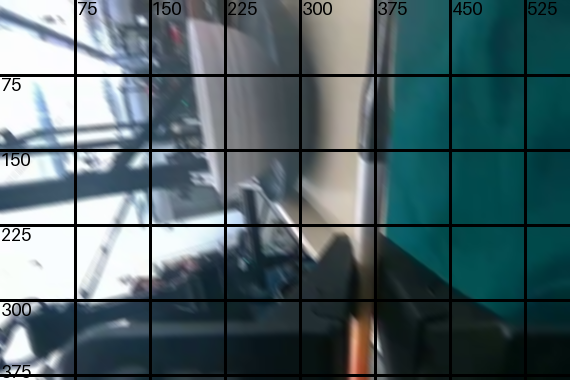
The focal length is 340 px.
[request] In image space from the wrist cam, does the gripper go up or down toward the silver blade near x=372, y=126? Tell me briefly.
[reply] Up, as the camera sees it.
